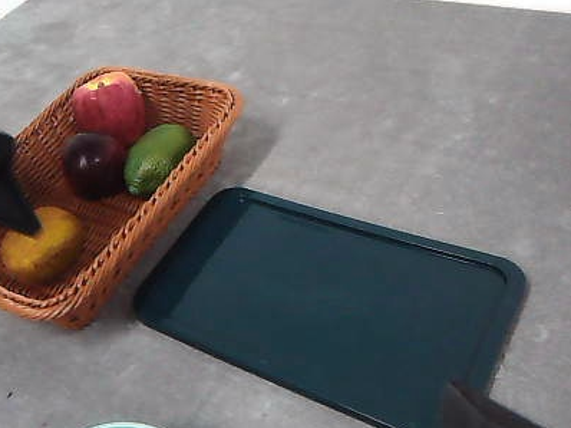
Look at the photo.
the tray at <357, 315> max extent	26.6 cm.
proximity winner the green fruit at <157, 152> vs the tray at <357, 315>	The tray.
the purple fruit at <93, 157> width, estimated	5.3 cm.
